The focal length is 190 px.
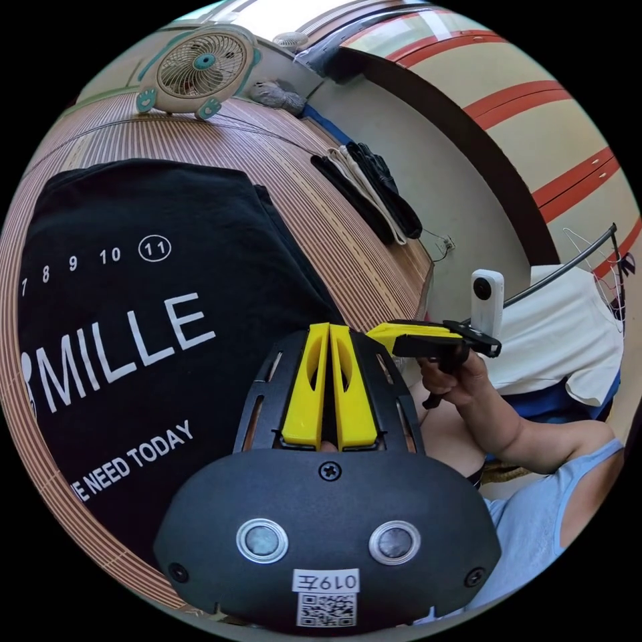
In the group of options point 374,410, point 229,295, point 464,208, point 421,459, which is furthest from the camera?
point 464,208

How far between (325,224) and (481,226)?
1544 millimetres

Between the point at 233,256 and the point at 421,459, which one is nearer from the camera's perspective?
the point at 421,459

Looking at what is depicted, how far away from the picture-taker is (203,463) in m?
0.11

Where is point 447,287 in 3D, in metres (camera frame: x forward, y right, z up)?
(1.436, 1.080, 0.348)

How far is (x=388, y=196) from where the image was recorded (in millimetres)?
508

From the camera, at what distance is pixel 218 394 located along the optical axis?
0.14m

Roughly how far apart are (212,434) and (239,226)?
0.22 m

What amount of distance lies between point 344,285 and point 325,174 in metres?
0.49

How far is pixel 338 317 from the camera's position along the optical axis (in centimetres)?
24.4

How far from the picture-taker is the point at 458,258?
4.217ft

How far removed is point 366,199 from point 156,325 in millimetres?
657

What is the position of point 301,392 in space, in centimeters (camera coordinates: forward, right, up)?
(7.9, -0.9, -2.8)

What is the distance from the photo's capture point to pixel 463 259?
1.27 metres

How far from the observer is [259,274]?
7.90 inches

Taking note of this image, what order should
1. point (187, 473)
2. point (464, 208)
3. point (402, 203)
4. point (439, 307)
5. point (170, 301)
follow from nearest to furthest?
point (187, 473) < point (170, 301) < point (402, 203) < point (464, 208) < point (439, 307)

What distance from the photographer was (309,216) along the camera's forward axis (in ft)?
1.19

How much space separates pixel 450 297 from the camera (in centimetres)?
145.3

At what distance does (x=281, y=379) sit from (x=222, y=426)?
0.313 feet

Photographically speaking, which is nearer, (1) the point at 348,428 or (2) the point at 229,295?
(1) the point at 348,428

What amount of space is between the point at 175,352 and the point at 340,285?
271 mm

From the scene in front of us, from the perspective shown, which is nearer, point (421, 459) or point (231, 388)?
point (421, 459)

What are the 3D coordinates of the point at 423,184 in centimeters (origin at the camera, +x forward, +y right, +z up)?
(113.2, 79.8, 114.3)
